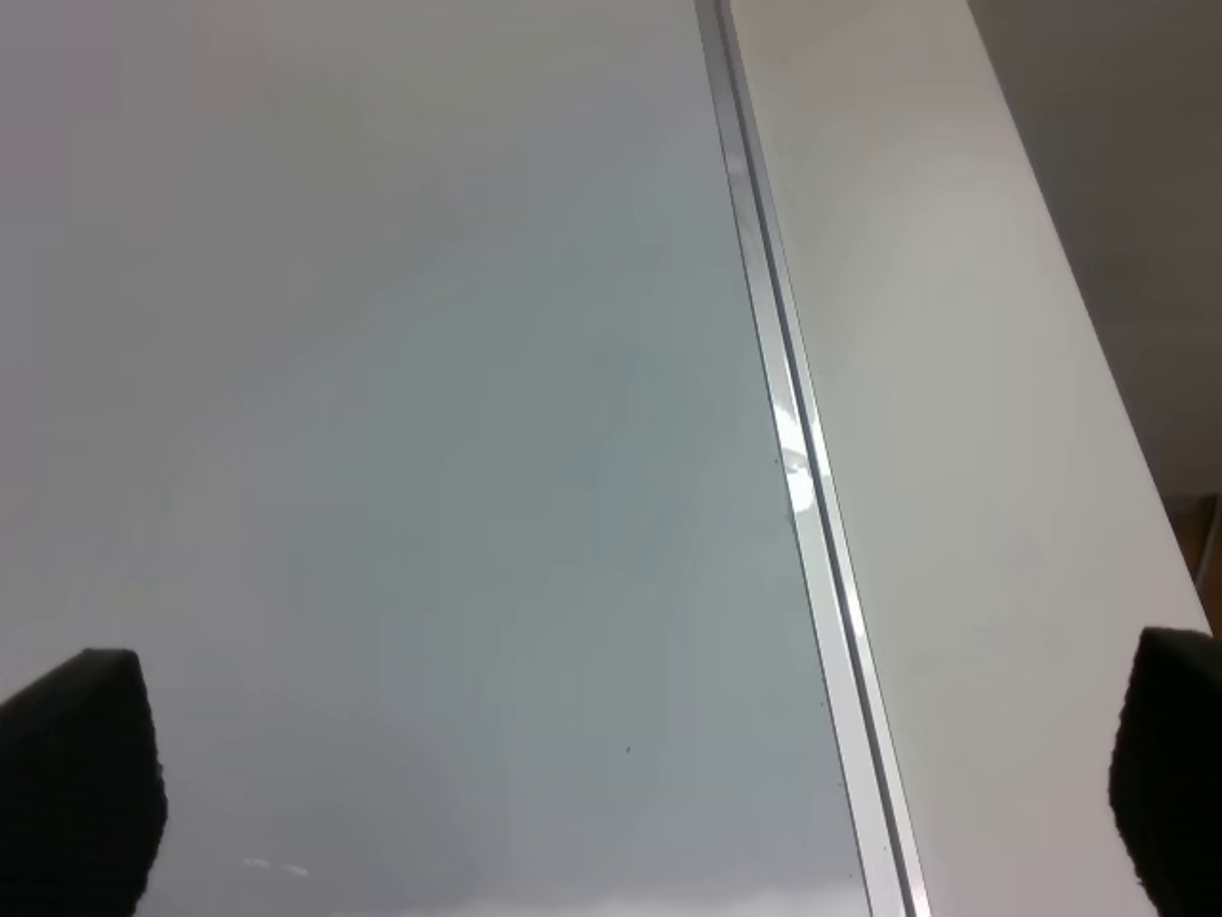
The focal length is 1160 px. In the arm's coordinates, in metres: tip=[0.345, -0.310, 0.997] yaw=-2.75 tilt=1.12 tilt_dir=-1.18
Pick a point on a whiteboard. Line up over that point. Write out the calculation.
Whiteboard: at (384, 383)
Spot straight below the gripper: below the picture
Offset right in the picture ~ -0.088 m
Offset up in the picture ~ 0.298 m
Picture right, in the arm's axes = (cos(yaw), sin(yaw)) = (cos(-2.75), sin(-2.75)) = (-0.924, -0.382)
Picture up, in the arm's axes = (-sin(yaw), cos(yaw)) = (0.382, -0.924)
Move = offset right * picture right + offset up * picture up = -0.088 * (-0.924, -0.382) + 0.298 * (0.382, -0.924) = (0.195, -0.242) m
Goal = tip + move = (0.345, -0.310) + (0.195, -0.242) = (0.540, -0.552) m
Length of the move = sqrt(0.195**2 + (-0.242)**2) = 0.311 m
Lined up already (within 0.02 m)? 0.311 >= 0.02, so no
